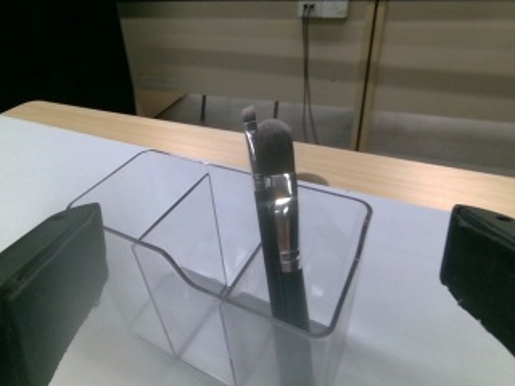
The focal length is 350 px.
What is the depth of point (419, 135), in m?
1.652
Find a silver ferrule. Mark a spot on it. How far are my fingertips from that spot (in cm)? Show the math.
Where the fingertips would meet: pixel (268, 212), depth: about 11.2 cm
Silver ferrule: pixel (280, 182), depth: about 15.7 cm
Forward = object depth - fingertip depth = 15.7 - 11.2 = 4.5 cm
Right of the fingertips: about 0.9 cm
Down from the fingertips: about -1.1 cm
Distance = sqrt(forward^2 + right^2 + down^2) = sqrt(4.5^2 + 0.9^2 + (-1.1)^2) = 4.7 cm
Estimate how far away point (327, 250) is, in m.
0.174
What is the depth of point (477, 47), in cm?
113.9
